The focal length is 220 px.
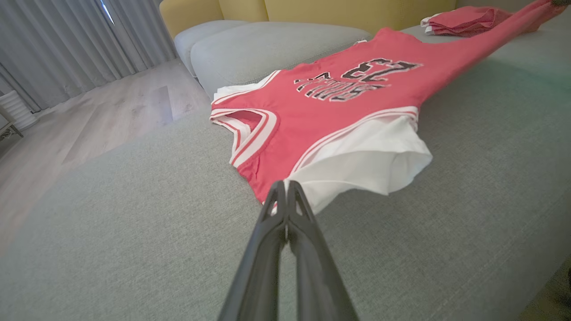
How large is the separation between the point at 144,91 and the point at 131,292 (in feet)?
7.916

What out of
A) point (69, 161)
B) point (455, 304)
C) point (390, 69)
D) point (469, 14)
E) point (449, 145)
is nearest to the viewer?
point (455, 304)

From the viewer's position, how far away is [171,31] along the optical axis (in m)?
2.248

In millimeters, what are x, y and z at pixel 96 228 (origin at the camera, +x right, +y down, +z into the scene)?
(-208, 65, 232)

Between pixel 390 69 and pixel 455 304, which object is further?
pixel 390 69

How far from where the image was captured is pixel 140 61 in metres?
2.895

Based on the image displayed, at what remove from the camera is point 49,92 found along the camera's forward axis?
2597 mm

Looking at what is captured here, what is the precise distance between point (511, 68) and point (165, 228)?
0.496 meters

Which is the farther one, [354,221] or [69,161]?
[69,161]

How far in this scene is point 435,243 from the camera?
16.3 cm

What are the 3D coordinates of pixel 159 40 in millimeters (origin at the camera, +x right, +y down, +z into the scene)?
(-1705, -1740, 2868)

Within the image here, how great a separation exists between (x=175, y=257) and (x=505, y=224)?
0.270 m

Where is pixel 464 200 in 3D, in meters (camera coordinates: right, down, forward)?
(0.152, 0.026, 0.181)

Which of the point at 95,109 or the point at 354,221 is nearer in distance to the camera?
the point at 354,221

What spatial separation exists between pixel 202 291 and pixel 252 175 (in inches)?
4.40

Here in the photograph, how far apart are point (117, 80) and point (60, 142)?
5.500 feet

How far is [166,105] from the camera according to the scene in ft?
5.370

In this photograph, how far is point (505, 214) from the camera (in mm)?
169

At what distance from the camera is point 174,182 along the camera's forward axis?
0.256 m

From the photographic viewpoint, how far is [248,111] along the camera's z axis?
0.315 meters

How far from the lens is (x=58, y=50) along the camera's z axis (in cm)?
246.0

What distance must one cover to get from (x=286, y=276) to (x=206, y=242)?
7.9cm

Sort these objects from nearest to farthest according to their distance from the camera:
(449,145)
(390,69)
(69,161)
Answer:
1. (449,145)
2. (390,69)
3. (69,161)
